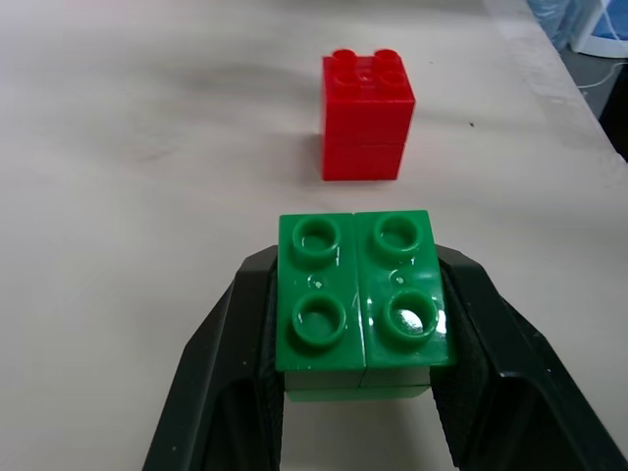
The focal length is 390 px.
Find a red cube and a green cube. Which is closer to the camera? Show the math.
Red cube: at (366, 116), depth ≈ 13.2 cm
Green cube: at (360, 294), depth ≈ 7.4 cm
Comparison: 7.4 < 13.2
Answer: green cube
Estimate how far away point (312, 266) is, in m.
0.077
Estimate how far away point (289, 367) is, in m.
0.068
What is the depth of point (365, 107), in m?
0.130
